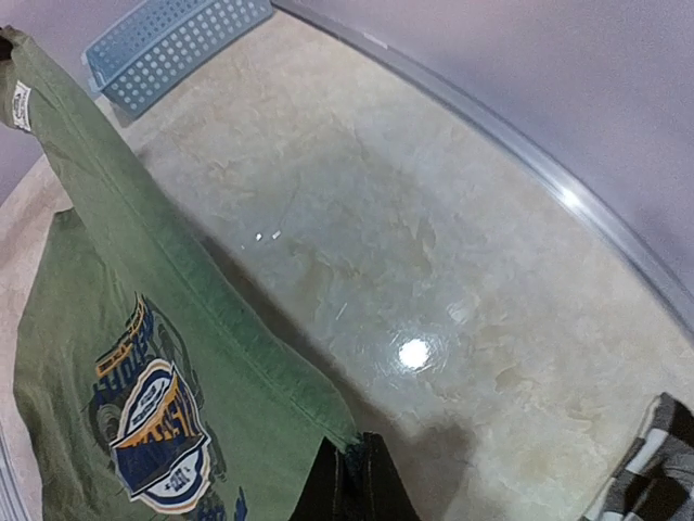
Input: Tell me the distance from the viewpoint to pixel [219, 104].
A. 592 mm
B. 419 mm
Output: B
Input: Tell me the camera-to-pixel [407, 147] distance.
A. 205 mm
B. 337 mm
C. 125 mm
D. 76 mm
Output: B
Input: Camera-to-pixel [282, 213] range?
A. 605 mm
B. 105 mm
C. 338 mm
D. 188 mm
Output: C
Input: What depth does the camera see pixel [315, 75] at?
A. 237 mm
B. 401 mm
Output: B
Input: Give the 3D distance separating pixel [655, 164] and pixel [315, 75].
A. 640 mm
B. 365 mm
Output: B
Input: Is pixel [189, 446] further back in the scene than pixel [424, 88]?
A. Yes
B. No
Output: B
